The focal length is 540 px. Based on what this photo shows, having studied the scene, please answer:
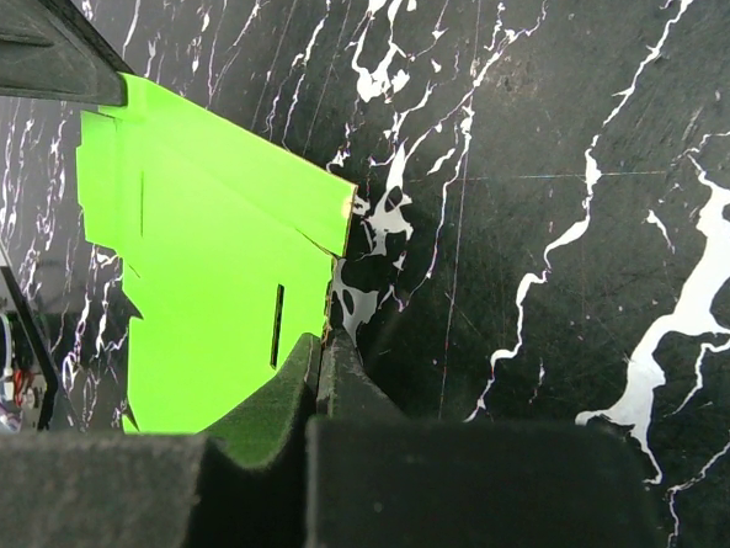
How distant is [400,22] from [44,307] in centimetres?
41.7

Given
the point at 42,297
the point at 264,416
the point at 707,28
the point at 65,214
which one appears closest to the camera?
the point at 264,416

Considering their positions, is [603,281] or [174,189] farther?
[174,189]

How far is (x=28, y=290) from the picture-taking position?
49.5cm

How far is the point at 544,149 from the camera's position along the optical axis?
15.3cm

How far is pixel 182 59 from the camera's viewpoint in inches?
11.63

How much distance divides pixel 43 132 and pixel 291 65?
1.139ft

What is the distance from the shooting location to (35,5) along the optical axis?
22.2 centimetres

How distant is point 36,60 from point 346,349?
0.678 feet

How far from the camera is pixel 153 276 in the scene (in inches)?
9.98

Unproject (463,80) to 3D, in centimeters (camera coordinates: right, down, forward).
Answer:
(3.1, -6.1, 17.1)

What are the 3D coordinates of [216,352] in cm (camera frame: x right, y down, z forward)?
(-6.2, 3.3, 21.9)

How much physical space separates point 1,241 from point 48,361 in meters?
0.196

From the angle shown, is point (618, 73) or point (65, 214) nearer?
point (618, 73)

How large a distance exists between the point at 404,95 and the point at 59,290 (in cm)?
36.9

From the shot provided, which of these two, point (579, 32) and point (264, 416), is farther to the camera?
point (579, 32)

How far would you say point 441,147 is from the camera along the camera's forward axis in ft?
0.580

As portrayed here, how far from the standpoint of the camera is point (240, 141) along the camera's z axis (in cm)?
17.4

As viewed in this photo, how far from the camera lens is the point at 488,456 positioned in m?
0.032

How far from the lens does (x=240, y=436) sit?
0.075 meters

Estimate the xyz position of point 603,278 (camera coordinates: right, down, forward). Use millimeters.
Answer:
(63, 1, 141)

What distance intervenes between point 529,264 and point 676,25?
0.068 meters

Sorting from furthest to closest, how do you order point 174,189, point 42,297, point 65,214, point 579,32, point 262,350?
point 42,297, point 65,214, point 174,189, point 262,350, point 579,32
